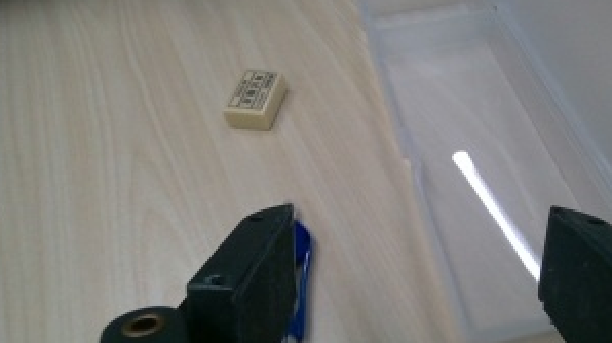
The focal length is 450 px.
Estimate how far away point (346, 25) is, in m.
0.276
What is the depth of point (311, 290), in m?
0.179
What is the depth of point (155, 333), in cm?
6.3
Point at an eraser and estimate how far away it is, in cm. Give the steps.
Location: (259, 93)
Edge pixels: (234, 91), (276, 108)
Size in the image = sqrt((276 - 234)**2 + (108 - 91)**2) = 45 px
Real size ~ 2.3 cm
Depth = focal length * real size / size in the image = 450 * 2.3 / 45 = 23.0 cm
